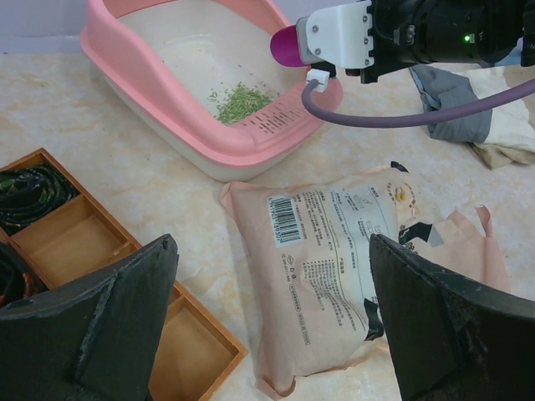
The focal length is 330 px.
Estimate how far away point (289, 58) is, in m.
0.481
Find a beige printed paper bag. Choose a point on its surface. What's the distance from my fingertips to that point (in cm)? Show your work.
Where the fingertips would meet: at (273, 243), depth ~ 14.9 cm
Beige printed paper bag: at (334, 251), depth ~ 36.8 cm
Ahead = object depth - fingertip depth = 36.8 - 14.9 = 21.9 cm
Right of the fingertips ~ 7.0 cm
Down from the fingertips ~ 3.8 cm
Straight-line distance = sqrt(ahead**2 + right**2 + down**2) = sqrt(21.9**2 + 7.0**2 + 3.8**2) = 23.3 cm
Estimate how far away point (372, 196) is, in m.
0.421
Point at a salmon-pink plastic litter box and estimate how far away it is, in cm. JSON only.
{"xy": [151, 93], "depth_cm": 40.8}
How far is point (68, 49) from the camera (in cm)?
56.5
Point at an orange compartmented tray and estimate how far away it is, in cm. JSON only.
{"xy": [68, 242], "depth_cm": 38.0}
